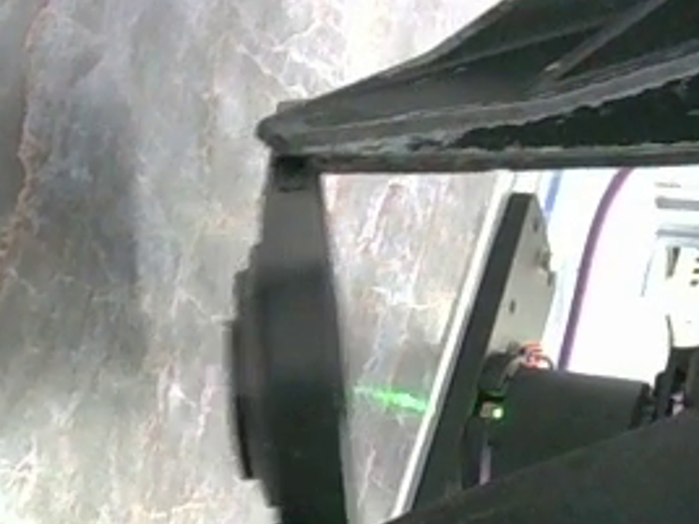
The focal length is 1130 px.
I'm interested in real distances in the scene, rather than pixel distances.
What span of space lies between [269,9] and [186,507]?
117 mm

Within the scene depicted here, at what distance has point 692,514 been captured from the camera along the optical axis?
185 mm

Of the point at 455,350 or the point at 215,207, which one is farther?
the point at 455,350

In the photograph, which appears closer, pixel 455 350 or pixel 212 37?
pixel 212 37

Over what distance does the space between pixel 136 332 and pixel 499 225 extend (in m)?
0.250

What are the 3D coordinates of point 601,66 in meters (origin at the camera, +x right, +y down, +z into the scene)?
(0.033, -0.025, 0.152)

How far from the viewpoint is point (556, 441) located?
1.323 feet

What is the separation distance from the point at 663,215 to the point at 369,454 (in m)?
0.456

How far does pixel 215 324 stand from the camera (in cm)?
26.0

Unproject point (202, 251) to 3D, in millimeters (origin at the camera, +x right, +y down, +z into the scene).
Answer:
(-32, -2, 252)

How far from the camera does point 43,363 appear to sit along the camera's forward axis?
0.672 ft

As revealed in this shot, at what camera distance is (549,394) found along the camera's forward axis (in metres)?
0.414

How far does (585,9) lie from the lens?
0.170 metres

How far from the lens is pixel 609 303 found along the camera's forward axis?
0.656m

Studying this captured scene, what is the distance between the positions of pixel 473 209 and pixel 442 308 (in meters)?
0.042

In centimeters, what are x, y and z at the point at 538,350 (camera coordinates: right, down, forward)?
(8.1, 3.8, 47.8)

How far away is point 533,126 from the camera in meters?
0.141

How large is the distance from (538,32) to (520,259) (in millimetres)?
296

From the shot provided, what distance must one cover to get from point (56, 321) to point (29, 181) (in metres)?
0.026

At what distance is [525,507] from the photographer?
19.2 centimetres
